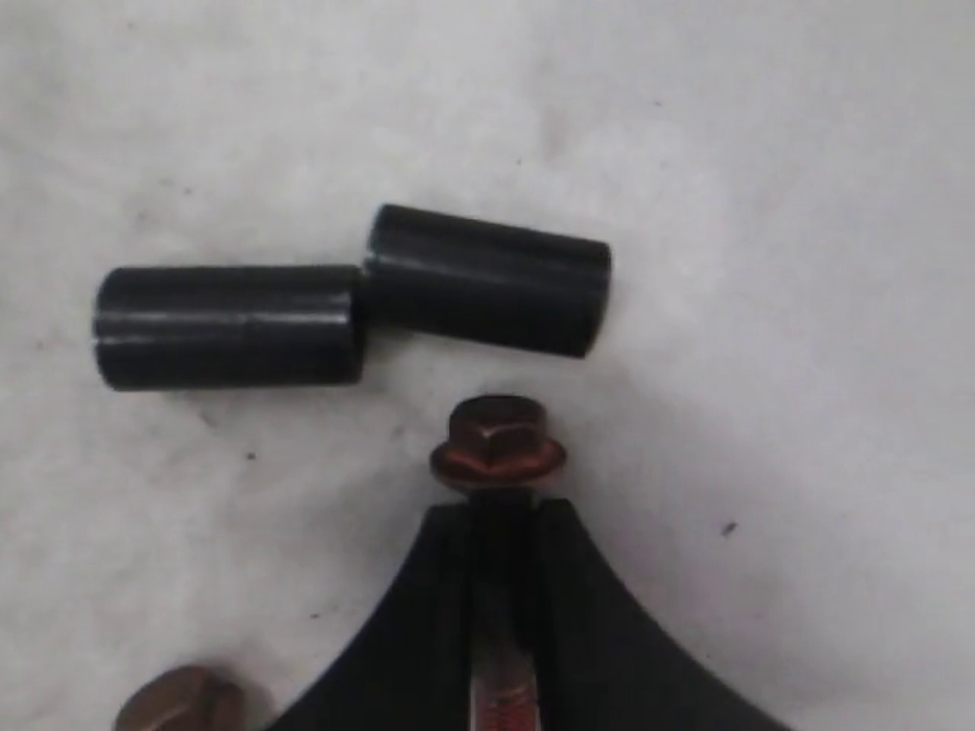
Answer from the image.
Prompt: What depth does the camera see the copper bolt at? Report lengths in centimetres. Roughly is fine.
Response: 10

